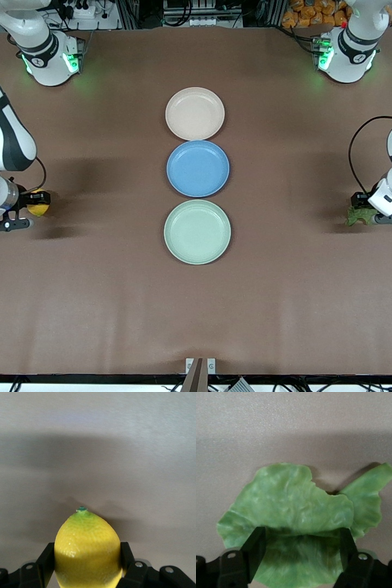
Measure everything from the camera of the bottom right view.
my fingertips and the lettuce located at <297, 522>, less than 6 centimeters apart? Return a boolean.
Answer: True
